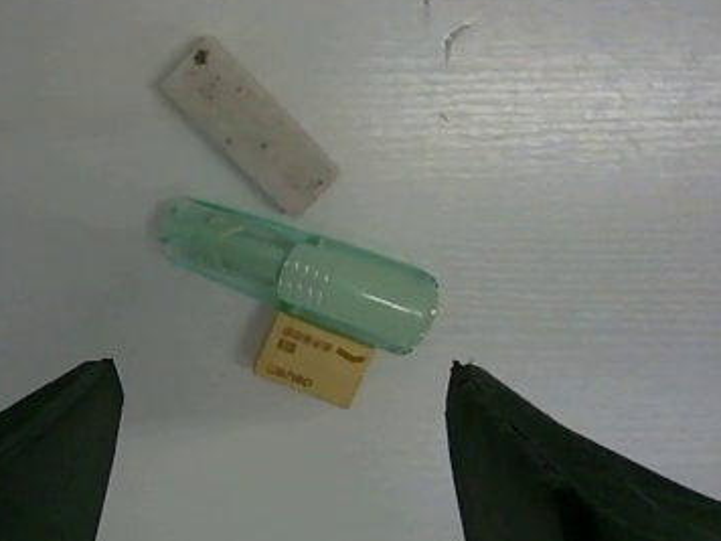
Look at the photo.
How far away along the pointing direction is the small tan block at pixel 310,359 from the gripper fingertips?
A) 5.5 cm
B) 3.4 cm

A

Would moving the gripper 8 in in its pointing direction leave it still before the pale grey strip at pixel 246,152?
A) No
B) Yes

A

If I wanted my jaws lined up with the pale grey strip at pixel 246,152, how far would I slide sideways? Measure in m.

0.011 m left.

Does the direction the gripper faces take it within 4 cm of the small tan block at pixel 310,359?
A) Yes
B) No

B

